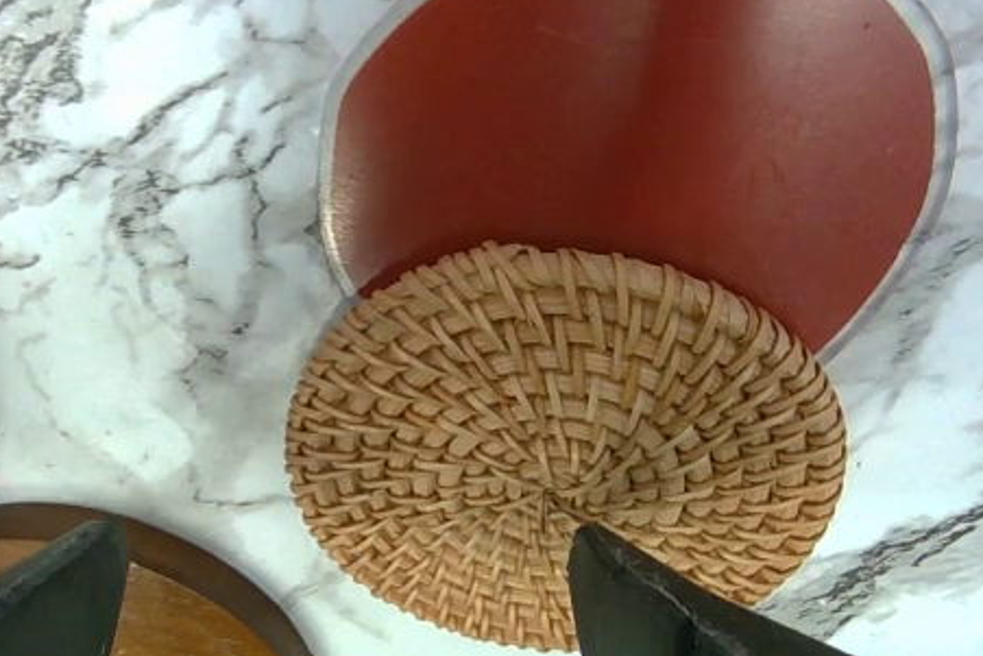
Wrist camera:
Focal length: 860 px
width of the woven coaster at (513, 395) (m) = 0.096
